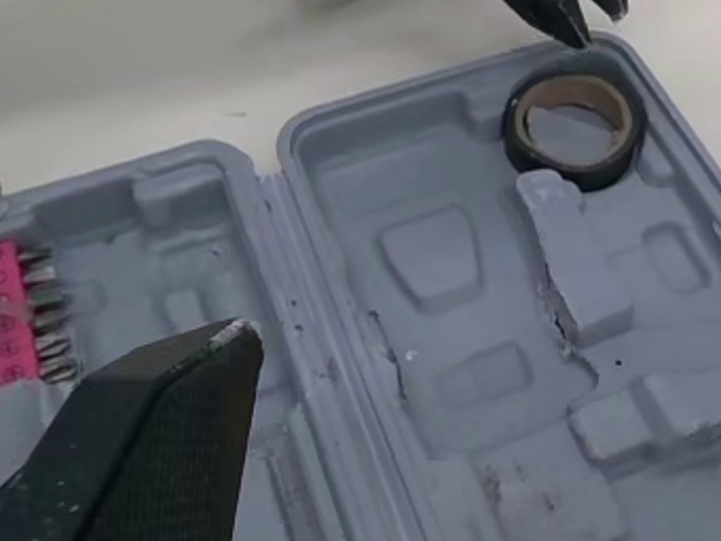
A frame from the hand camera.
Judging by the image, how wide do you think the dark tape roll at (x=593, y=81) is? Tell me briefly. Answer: The physical width of the dark tape roll at (x=593, y=81) comes out to 4 centimeters.
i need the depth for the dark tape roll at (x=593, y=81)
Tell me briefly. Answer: Along the camera's viewing axis, the dark tape roll at (x=593, y=81) is 26 centimeters out.
